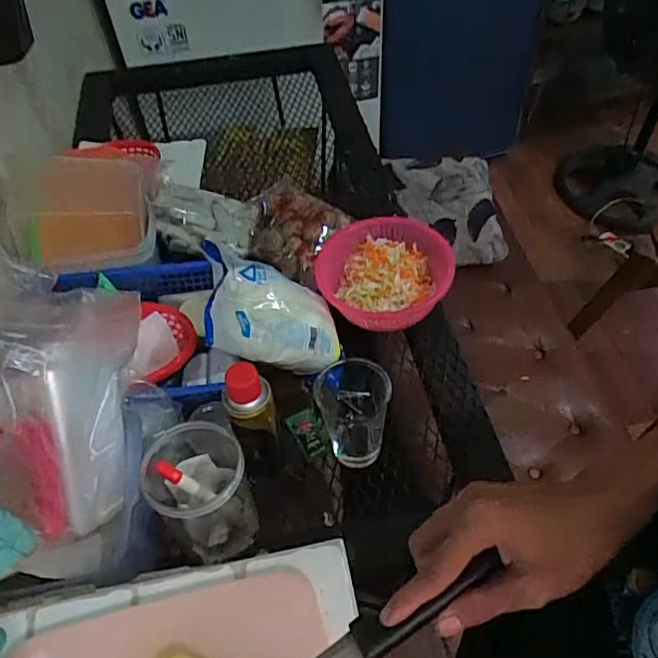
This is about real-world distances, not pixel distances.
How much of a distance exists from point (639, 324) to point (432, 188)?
83.8cm

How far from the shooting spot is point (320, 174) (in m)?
1.105

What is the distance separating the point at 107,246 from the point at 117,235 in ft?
0.077

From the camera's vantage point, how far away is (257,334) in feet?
2.166

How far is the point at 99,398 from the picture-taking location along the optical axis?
0.542 metres

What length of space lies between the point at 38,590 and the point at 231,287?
37.6 centimetres

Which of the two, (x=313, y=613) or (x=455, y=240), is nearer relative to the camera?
(x=313, y=613)

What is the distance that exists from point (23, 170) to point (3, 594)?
56.6cm

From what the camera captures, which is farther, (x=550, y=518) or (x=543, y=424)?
(x=543, y=424)

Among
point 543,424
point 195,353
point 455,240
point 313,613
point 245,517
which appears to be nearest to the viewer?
point 313,613

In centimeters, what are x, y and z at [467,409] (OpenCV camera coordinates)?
(17.9, 10.3, 73.2)

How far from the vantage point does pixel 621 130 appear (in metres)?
2.143

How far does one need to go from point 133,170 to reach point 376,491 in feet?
1.826

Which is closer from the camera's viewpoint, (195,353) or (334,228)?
(195,353)

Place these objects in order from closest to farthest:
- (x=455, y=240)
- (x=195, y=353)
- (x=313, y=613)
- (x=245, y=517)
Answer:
1. (x=313, y=613)
2. (x=245, y=517)
3. (x=195, y=353)
4. (x=455, y=240)

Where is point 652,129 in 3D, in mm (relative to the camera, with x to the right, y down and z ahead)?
(1181, -727, 2066)

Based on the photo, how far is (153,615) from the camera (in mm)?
431

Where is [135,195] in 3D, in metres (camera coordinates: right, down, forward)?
(-0.271, -0.187, 0.792)

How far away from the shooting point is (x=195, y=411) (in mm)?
686

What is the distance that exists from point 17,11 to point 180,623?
648mm

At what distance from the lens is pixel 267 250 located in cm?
87.3

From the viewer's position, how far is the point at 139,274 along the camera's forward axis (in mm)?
805

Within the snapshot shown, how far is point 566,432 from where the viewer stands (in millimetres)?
1093
